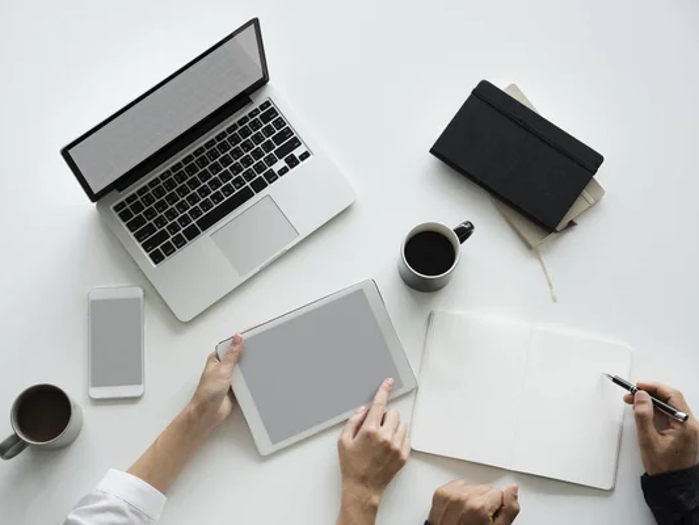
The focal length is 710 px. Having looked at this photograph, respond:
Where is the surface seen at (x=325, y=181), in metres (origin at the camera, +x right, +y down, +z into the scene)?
(-0.04, -0.14, 1.20)

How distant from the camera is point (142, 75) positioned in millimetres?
1253

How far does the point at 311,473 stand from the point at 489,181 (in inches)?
22.2

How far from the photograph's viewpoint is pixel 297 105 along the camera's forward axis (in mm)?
1248

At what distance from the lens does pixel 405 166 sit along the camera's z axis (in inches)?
48.6

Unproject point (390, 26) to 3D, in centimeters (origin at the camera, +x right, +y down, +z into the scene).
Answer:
(7, -43, 128)

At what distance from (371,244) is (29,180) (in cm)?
59

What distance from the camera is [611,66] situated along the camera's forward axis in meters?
1.28

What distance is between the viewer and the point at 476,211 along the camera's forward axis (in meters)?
1.22

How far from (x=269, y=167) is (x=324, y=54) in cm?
24

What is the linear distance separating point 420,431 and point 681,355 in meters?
0.46

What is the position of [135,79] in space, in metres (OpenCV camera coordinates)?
(-0.38, -0.32, 1.25)

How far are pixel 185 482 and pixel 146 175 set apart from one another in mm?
502

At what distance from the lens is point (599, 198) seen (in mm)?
1217

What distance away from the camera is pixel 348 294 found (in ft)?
3.82

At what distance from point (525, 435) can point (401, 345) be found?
0.80 feet

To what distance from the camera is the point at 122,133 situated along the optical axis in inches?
40.9

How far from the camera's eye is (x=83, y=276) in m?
1.18
